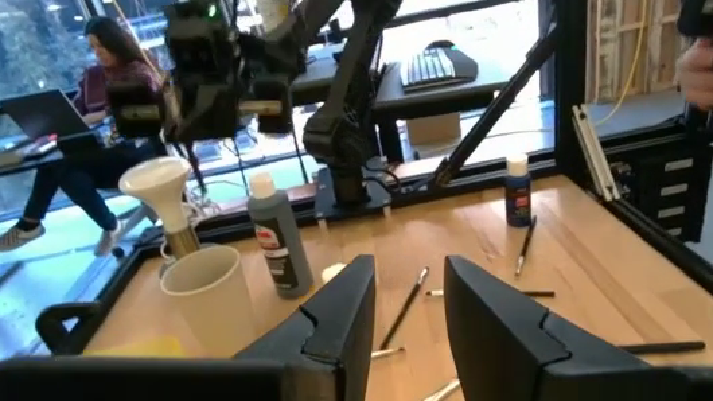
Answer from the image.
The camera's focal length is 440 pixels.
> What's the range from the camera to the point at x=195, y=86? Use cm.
I'd estimate 43.8cm.
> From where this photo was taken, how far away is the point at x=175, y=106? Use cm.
That's 44.7cm.
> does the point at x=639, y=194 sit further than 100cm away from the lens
No
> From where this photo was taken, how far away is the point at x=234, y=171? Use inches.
Estimated at 133.4in.
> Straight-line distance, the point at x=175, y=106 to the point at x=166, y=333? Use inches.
11.4in
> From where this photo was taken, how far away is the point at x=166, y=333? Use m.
Maybe 0.556m.
